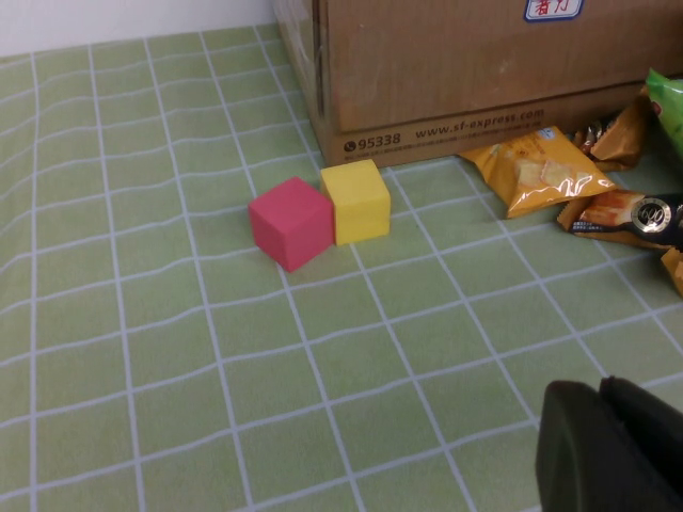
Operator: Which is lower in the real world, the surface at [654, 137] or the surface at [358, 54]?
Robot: The surface at [654, 137]
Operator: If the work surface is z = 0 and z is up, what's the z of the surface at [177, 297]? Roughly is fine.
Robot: 0 in
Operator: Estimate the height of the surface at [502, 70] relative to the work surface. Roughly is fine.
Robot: 3 in
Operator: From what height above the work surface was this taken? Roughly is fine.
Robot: 12 in
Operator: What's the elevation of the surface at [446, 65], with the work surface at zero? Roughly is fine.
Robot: 3 in
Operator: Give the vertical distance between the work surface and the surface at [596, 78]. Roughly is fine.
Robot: 2 in
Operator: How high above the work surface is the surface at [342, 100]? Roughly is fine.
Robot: 3 in
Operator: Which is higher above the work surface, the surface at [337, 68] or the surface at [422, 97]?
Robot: The surface at [337, 68]
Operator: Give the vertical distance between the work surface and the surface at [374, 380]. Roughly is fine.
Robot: 0 in
